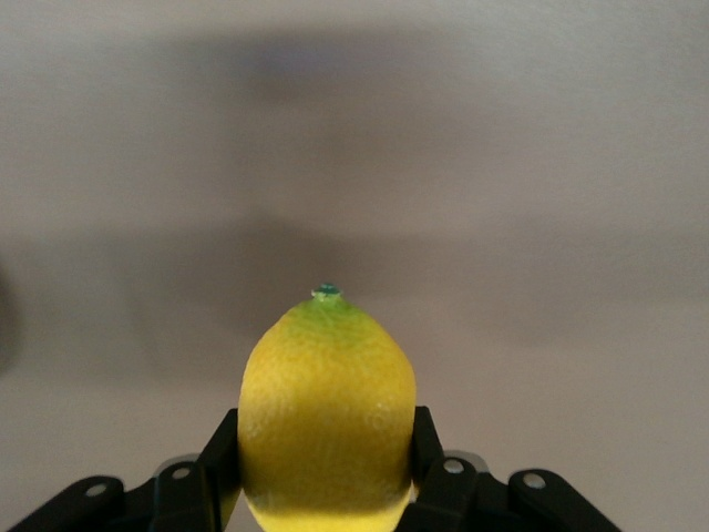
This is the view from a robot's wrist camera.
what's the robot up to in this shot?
It seems to be holding a lemon between its gripper fingers, likely for a pick-and-place.
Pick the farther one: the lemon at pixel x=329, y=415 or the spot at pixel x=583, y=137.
the spot at pixel x=583, y=137
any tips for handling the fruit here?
Grip gently, don't squash it.
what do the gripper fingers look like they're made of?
They look like black plastic or coated metal, with round metal fasteners at the joints.
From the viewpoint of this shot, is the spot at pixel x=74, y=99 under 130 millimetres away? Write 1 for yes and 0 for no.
0
